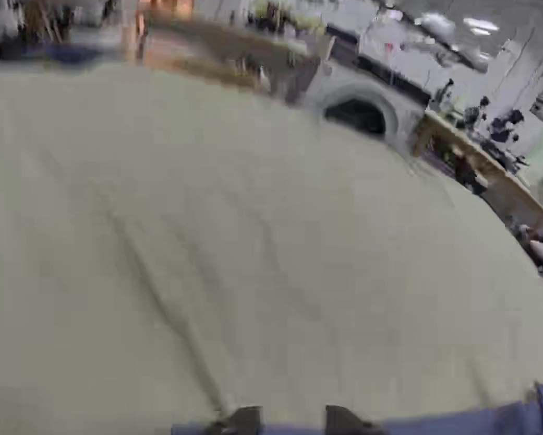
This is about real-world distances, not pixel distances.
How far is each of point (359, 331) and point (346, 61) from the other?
4.178 ft

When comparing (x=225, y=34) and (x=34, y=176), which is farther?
(x=225, y=34)

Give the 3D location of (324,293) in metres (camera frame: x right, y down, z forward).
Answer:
(0.056, 0.079, 0.301)

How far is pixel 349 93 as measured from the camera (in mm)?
1318

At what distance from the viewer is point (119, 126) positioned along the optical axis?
0.418 m

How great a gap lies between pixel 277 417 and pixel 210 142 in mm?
406

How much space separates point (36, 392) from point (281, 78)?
1.691 metres

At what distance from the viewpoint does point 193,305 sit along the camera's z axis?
0.758 feet

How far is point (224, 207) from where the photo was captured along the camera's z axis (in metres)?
0.350

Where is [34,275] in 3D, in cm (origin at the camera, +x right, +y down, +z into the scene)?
(-19.4, 3.6, 19.1)

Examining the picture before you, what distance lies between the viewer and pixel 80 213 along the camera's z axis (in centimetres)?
25.9

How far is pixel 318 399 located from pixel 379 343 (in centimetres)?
10.5

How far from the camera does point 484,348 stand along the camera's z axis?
339 mm

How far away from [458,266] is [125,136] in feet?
1.996

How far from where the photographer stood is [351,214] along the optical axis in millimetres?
458

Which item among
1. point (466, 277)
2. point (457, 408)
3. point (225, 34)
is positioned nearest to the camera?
point (457, 408)

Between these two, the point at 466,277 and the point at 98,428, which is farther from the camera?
the point at 466,277

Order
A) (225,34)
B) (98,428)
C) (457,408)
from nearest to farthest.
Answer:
(98,428) < (457,408) < (225,34)

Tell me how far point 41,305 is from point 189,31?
145.8 cm

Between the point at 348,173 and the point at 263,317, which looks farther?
the point at 348,173

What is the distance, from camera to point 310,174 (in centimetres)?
51.0

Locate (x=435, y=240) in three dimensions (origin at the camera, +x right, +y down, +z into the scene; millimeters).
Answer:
(317, 34, 521)

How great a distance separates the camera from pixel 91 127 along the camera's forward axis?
38.9 cm
